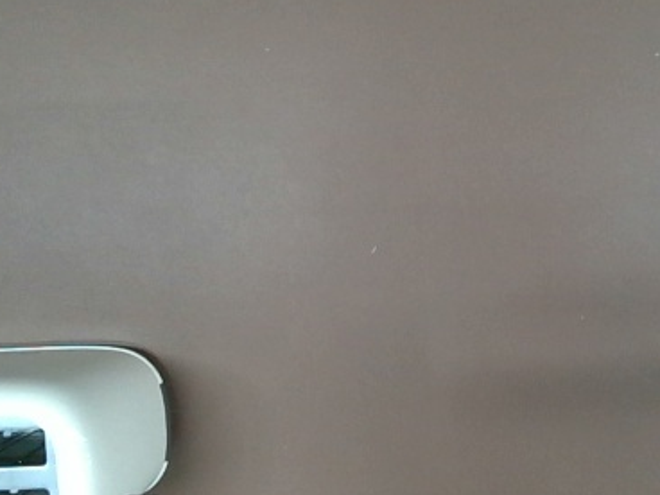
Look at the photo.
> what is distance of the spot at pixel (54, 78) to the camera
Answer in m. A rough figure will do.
Approximately 0.65 m.
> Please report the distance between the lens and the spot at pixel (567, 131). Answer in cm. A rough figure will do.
The spot at pixel (567, 131) sits about 60 cm away.
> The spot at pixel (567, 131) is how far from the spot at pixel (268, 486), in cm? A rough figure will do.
approx 42 cm
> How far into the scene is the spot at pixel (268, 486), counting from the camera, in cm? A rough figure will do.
Roughly 63 cm.
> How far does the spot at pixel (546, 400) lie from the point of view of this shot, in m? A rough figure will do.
Depth: 0.61 m.
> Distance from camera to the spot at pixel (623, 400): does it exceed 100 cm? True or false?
false
